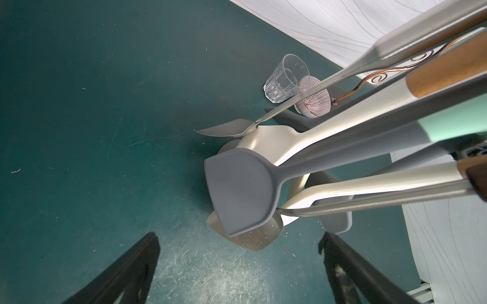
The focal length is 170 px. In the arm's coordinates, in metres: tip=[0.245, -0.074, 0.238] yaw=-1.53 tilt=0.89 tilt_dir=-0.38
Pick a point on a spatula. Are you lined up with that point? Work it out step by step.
Spatula: at (430, 30)
Spot straight below the gripper: (179, 218)
Error right in the image ≈ 0.071 m
Error up in the image ≈ 0.101 m
Image right, in the arm's axes = (cos(yaw), sin(yaw)) = (cos(-1.53), sin(-1.53)) = (0.041, -0.999)
Image up, in the arm's axes = (-sin(yaw), cos(yaw)) = (0.999, 0.041)
Move = error right × image right + error up × image up = 0.071 × (0.041, -0.999) + 0.101 × (0.999, 0.041) = (0.104, -0.067) m
New position = tip + move = (0.245, -0.074) + (0.104, -0.067) = (0.349, -0.141) m
Length of the move = √(0.104² + (-0.067)²) = 0.124 m
Lined up (within 0.02 m)? 0.124 ≥ 0.02, so no
